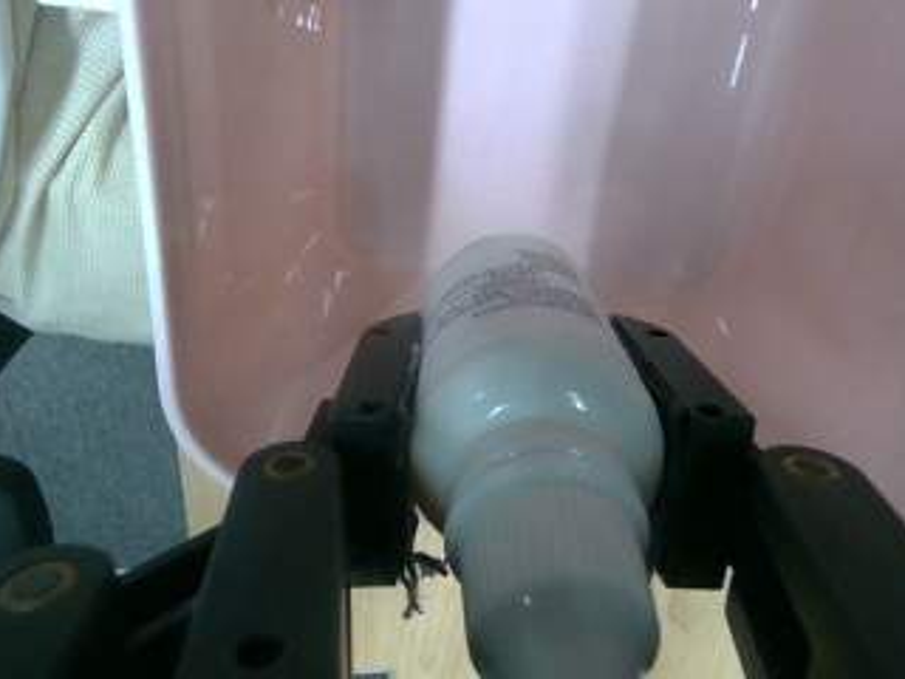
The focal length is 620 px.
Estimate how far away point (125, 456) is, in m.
1.077
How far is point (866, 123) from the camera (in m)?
0.178
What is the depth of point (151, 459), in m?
1.078
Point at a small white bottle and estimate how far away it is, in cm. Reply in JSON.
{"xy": [533, 411], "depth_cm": 7.4}
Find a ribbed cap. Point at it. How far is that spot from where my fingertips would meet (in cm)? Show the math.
Where the fingertips would meet: at (500, 374), depth ≈ 11.2 cm
Ribbed cap: at (552, 595), depth ≈ 5.7 cm
Forward = object depth − fingertip depth = 5.7 − 11.2 = -5.5 cm
Right of the fingertips ≈ 0.1 cm
Down from the fingertips ≈ 1.7 cm
Straight-line distance = √(forward² + right² + down²) = √((-5.5)² + 0.1² + 1.7²) = 5.8 cm
